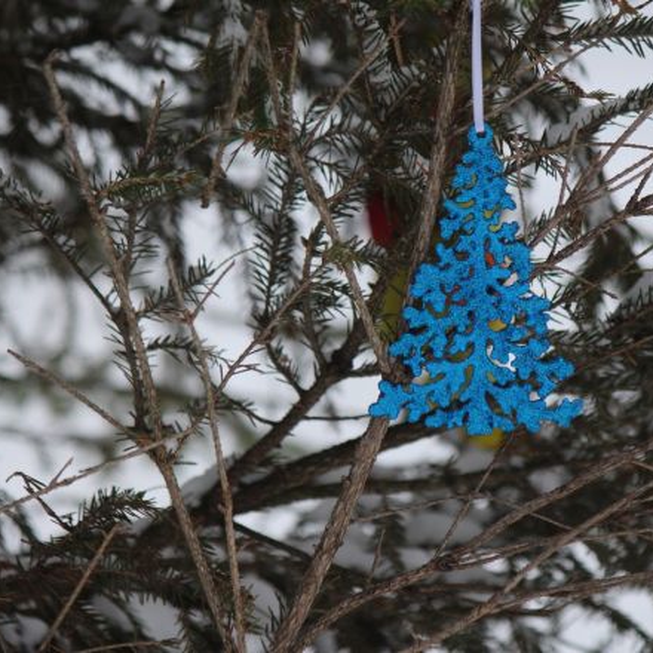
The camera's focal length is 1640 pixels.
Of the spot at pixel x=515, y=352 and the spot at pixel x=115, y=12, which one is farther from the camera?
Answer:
the spot at pixel x=115, y=12
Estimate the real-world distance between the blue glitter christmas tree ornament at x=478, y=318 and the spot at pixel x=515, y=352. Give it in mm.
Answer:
21 millimeters
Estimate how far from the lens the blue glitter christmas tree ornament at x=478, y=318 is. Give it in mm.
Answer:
641 millimeters
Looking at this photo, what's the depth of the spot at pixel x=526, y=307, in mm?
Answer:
640 millimeters
